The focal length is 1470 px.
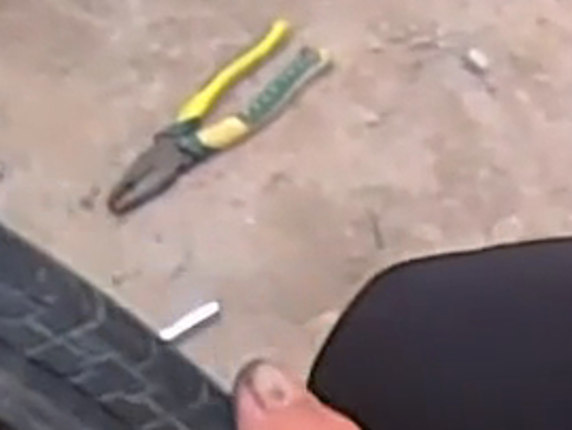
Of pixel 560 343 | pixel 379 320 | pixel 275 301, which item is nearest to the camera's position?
pixel 560 343

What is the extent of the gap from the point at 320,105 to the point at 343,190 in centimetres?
8.1

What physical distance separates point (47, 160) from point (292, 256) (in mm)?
203

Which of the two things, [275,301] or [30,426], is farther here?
[275,301]

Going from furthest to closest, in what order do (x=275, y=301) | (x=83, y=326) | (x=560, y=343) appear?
1. (x=275, y=301)
2. (x=560, y=343)
3. (x=83, y=326)

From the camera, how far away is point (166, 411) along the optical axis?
34.6cm

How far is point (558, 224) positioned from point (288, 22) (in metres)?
0.27

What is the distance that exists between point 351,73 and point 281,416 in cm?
75.2

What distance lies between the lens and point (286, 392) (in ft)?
1.13

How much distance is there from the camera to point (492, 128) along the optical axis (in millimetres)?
1029

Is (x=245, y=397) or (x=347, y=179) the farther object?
(x=347, y=179)

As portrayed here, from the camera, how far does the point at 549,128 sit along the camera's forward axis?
102.6 cm

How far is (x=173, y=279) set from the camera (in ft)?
3.20

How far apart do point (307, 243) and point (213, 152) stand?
10.4 cm

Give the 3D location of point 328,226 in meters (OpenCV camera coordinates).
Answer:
(0.029, 0.008, 0.988)

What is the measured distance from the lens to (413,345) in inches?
23.65

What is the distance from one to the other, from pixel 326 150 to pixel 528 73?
16.2 cm

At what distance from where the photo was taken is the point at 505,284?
2.011 feet

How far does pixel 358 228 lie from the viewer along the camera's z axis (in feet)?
3.23

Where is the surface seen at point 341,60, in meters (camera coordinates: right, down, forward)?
(0.041, -0.113, 1.081)

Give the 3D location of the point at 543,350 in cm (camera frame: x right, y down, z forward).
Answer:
(9.9, 5.2, 56.2)

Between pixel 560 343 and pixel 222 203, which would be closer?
pixel 560 343

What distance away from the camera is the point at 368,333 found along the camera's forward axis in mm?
627
